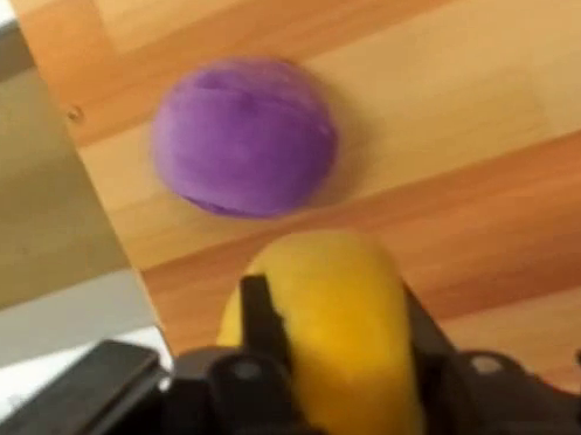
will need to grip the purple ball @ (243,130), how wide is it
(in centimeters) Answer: 6.7
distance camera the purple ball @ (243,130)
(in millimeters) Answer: 297
